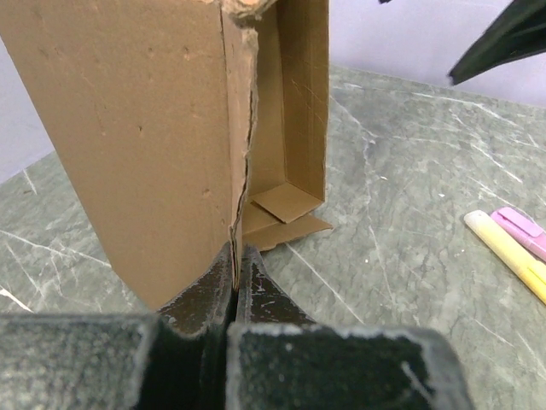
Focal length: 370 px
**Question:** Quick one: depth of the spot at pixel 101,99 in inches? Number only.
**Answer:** 7.0

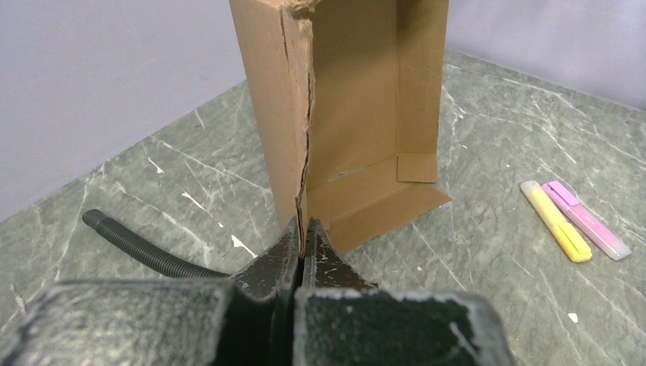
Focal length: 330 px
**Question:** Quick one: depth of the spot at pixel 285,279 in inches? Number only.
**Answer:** 3.2

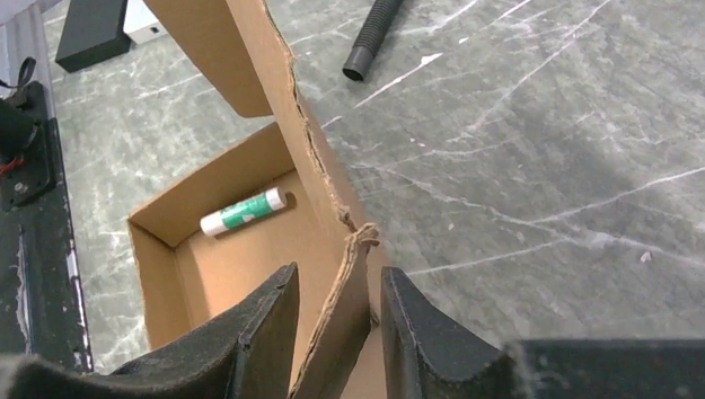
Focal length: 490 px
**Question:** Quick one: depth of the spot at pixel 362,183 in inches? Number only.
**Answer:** 17.4

